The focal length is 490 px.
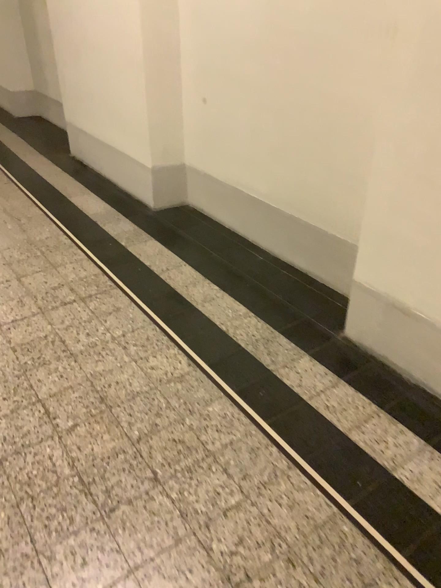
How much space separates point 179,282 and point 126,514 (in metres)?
1.38

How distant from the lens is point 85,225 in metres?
3.33

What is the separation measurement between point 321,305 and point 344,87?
1.02 m

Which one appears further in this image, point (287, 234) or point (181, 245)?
point (181, 245)

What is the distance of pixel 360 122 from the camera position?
2.13 m

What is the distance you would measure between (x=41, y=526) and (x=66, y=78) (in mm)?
3862

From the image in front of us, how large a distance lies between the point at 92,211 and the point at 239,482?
2.48m

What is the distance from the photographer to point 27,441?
1.75 meters

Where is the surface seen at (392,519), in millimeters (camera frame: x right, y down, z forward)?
(523, 699, 1477)

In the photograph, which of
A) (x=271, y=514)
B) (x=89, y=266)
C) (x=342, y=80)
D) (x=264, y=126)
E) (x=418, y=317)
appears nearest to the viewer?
(x=271, y=514)

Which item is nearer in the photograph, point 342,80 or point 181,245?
point 342,80

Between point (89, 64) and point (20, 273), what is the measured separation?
1.95 m

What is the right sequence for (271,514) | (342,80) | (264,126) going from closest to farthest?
(271,514) → (342,80) → (264,126)

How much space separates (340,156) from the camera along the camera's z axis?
7.50 feet

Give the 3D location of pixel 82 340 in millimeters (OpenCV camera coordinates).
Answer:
(-629, 240, 2248)

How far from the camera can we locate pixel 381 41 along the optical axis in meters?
1.92

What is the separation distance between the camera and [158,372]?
6.76 ft

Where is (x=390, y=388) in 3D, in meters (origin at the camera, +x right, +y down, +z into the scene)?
(0.69, 0.40, 1.97)

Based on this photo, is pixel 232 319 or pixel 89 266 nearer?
pixel 232 319

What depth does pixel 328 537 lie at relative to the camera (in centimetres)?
143

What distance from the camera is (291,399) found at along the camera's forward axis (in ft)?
6.26

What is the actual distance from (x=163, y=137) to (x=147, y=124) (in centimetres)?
14

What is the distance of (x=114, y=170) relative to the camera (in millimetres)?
3992
